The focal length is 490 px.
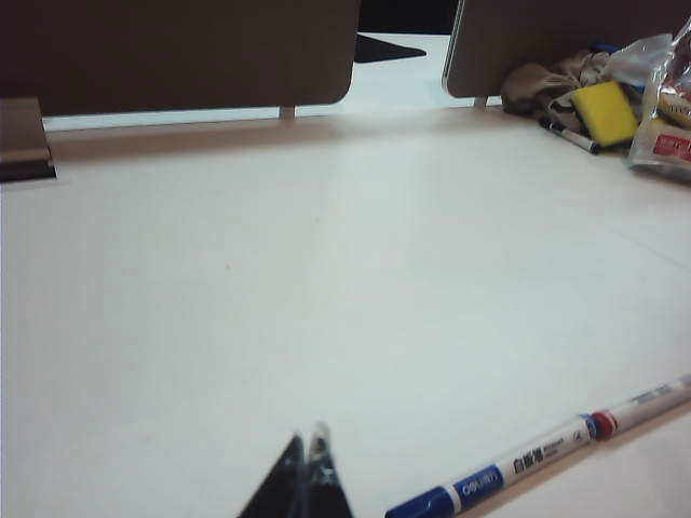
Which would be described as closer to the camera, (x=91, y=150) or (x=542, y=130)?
(x=91, y=150)

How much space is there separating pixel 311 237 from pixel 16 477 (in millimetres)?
282

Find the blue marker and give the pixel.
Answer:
[492, 481]

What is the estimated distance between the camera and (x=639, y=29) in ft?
3.173

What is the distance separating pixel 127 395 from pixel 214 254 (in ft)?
0.510

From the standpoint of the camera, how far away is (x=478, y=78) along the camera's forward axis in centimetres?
88.2

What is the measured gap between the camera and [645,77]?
77.8 cm

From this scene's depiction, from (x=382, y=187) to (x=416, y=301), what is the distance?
0.217m

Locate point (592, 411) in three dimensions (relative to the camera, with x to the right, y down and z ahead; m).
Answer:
(0.151, 0.096, 0.313)

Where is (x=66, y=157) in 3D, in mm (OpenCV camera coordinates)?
(-315, -113, 539)

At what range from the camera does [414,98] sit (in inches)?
36.40

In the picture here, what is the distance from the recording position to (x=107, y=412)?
0.888 feet

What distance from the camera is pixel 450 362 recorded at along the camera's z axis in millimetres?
337

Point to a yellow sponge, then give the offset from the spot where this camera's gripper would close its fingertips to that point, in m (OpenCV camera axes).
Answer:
(606,111), offset (0.406, -0.273, 0.683)

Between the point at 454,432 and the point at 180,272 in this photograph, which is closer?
the point at 454,432

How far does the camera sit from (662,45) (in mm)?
764

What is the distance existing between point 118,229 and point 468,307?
0.306 metres

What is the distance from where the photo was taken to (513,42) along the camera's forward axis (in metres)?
0.866
